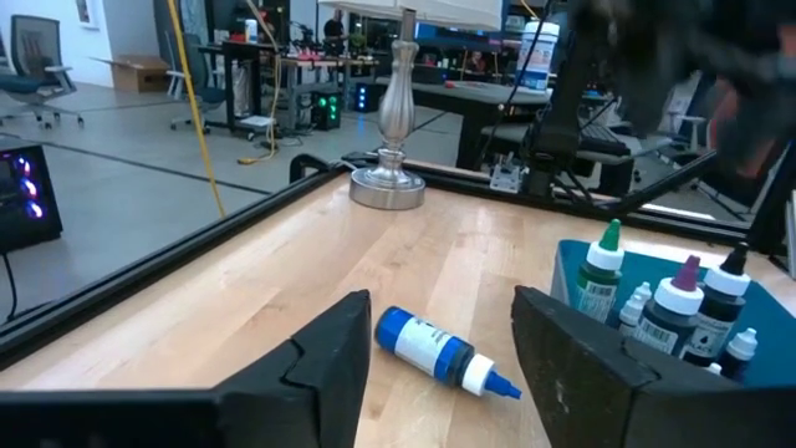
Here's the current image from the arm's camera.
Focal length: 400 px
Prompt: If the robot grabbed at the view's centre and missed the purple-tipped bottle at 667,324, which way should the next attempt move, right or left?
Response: right

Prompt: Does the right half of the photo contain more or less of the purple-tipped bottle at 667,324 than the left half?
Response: more

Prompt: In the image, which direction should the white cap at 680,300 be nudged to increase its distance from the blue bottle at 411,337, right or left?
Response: right

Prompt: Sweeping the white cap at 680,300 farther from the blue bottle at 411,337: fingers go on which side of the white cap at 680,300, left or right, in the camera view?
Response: left

